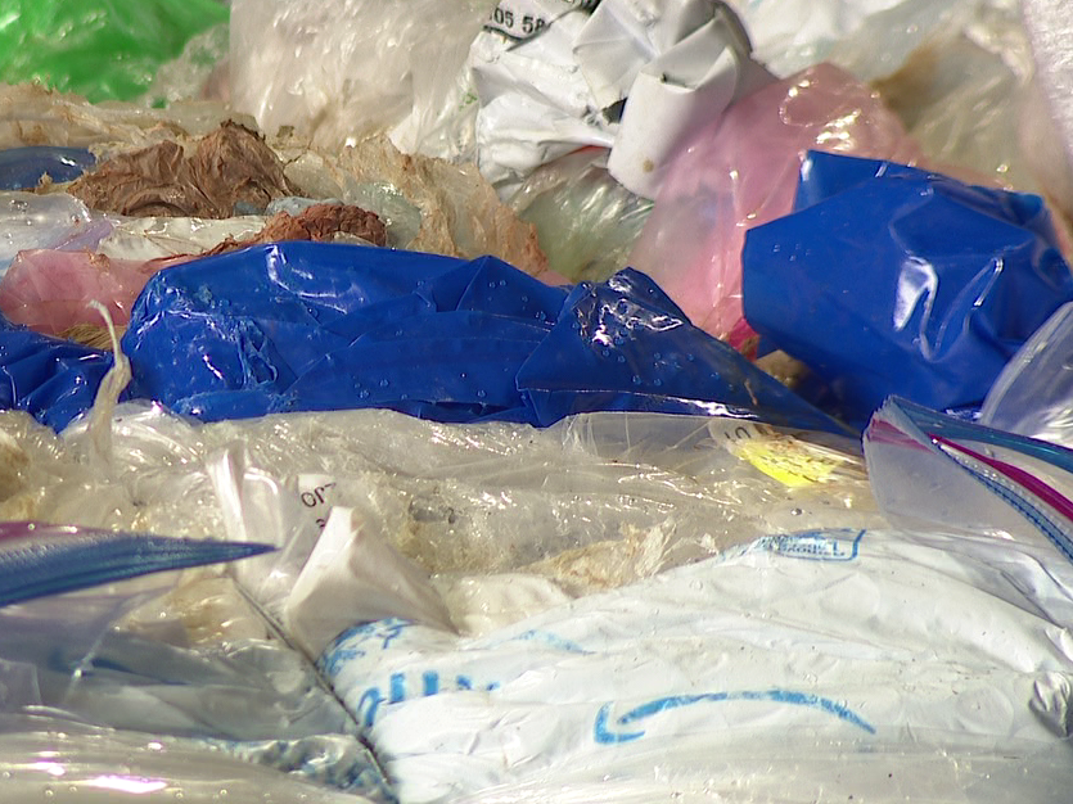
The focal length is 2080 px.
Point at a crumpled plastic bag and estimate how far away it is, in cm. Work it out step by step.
Pixel: (428, 342)
Edges: (133, 323), (833, 425)
Size in the image = sqrt((833 - 133)**2 + (425 - 323)**2) = 707 px
Real size ~ 29.0 cm
Depth = focal length * real size / size in the image = 2080 * 29.0 / 707 = 85.3 cm
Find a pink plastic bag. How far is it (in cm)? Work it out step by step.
Pixel: (754, 185)
Edges: (659, 281), (856, 80)
Size in the image = sqrt((856 - 659)**2 + (281 - 80)**2) = 281 px
Real size ~ 13.8 cm
Depth = focal length * real size / size in the image = 2080 * 13.8 / 281 = 102.1 cm
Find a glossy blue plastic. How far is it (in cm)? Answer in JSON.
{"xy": [901, 284], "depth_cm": 87.6}
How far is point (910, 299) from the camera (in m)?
0.873
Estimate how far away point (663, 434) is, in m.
0.816
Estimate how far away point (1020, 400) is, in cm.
80.2
